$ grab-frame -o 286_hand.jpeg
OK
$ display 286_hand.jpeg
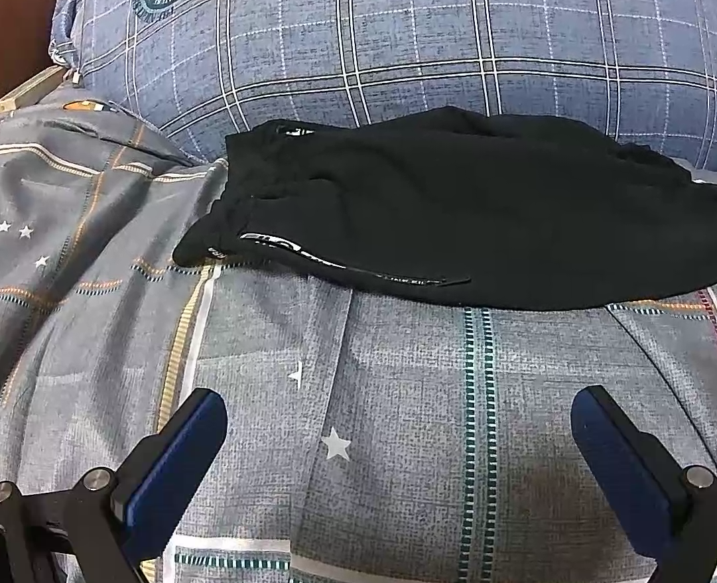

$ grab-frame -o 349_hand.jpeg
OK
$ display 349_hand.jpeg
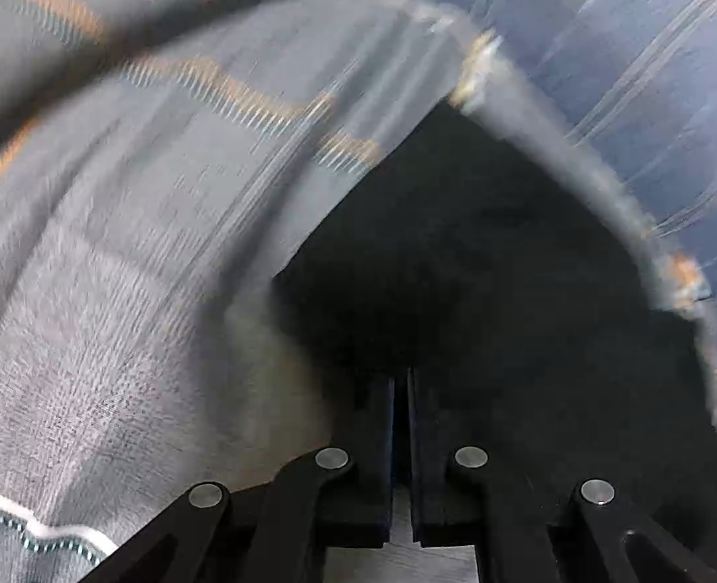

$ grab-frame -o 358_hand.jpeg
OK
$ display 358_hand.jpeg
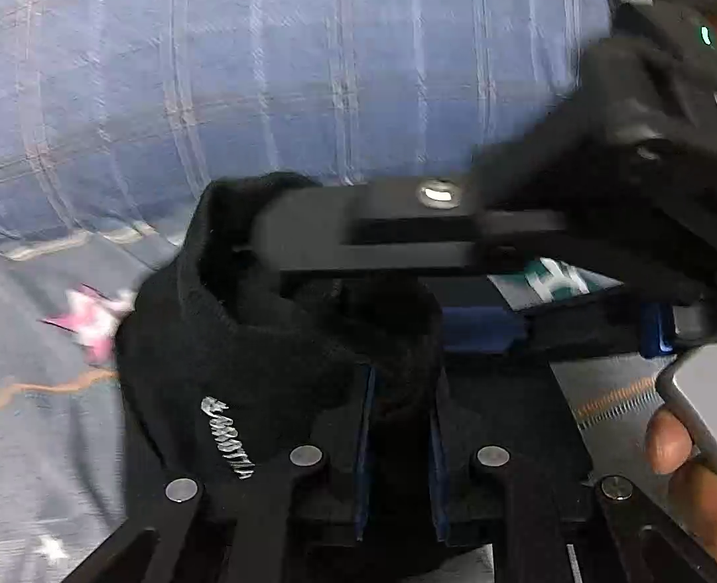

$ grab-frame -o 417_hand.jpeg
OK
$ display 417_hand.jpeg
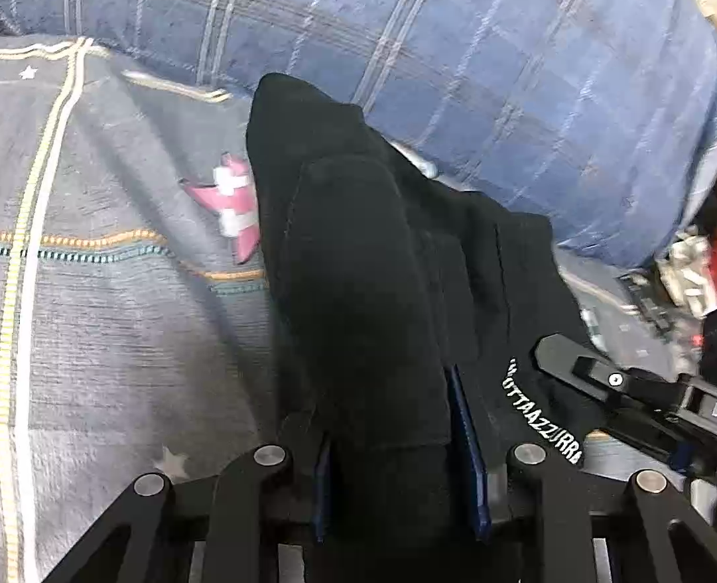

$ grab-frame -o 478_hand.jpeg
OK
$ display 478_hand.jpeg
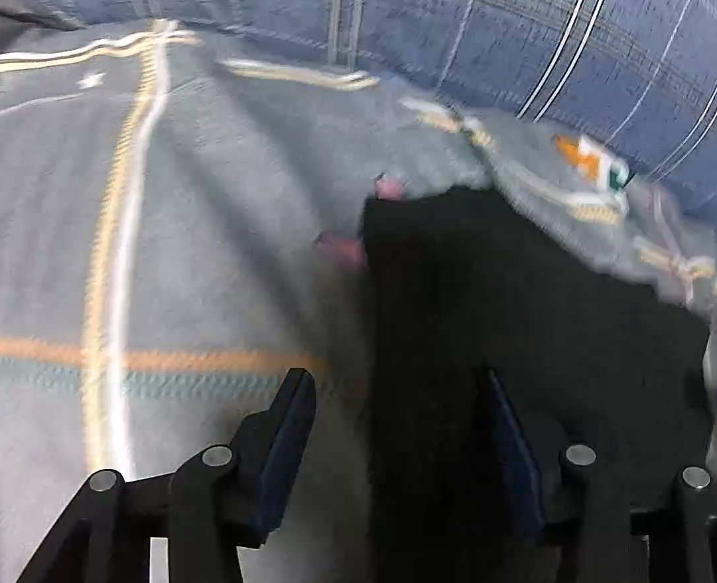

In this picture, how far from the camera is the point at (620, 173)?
approx. 11.2 inches
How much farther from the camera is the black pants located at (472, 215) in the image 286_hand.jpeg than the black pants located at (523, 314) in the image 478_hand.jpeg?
5.3 inches
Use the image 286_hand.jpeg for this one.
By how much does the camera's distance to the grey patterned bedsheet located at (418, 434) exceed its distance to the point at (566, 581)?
approx. 2.4 inches
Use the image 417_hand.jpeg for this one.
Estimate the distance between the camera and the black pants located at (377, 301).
approx. 4.2 inches
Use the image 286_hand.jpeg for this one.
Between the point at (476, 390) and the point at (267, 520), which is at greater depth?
the point at (476, 390)
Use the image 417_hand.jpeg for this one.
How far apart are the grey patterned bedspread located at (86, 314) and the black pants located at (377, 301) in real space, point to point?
approx. 6.0 inches
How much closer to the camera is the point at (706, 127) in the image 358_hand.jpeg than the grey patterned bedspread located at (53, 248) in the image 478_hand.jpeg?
4.3 inches
